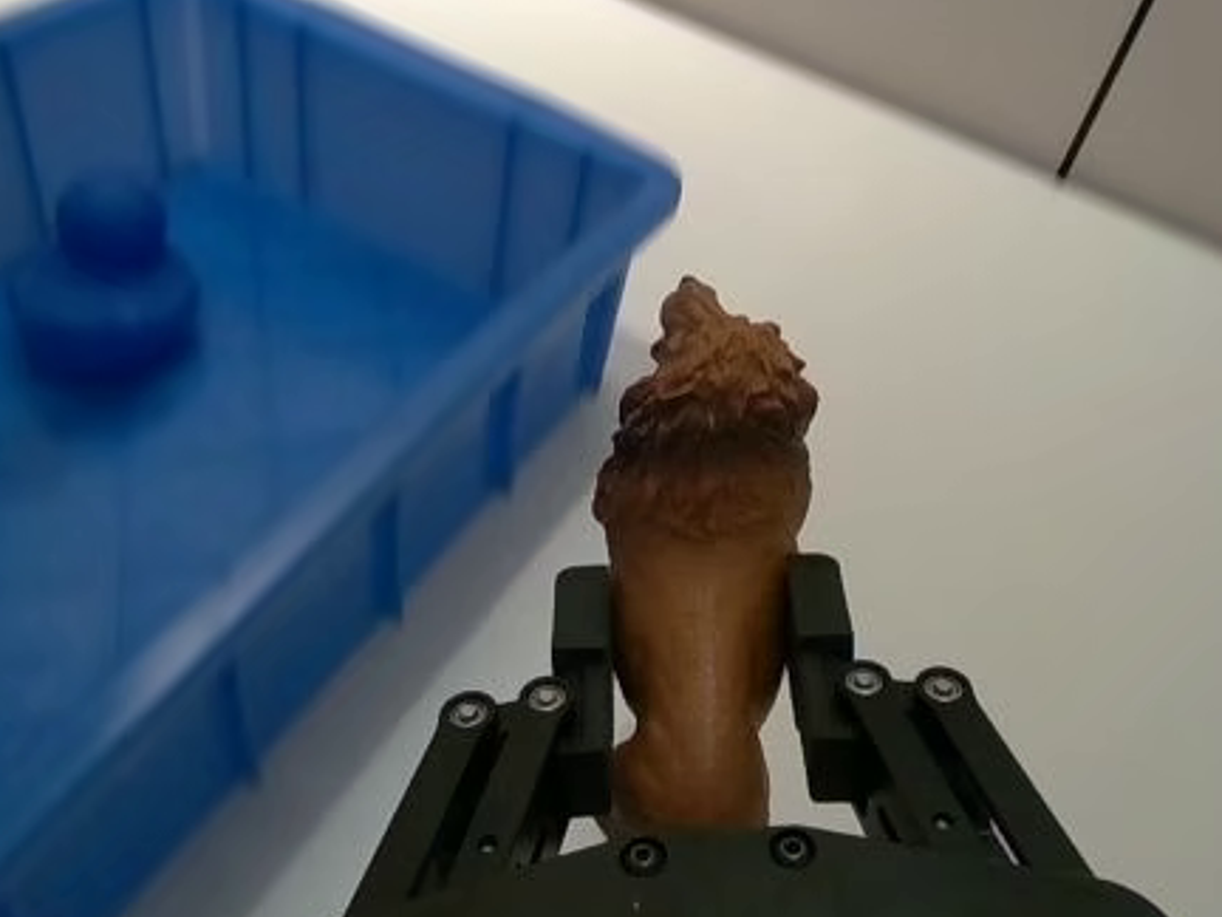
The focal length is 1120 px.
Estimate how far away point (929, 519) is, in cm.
32.1
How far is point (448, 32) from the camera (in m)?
0.484
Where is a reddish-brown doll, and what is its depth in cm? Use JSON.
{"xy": [705, 459], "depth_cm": 16.1}
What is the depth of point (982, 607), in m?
0.300
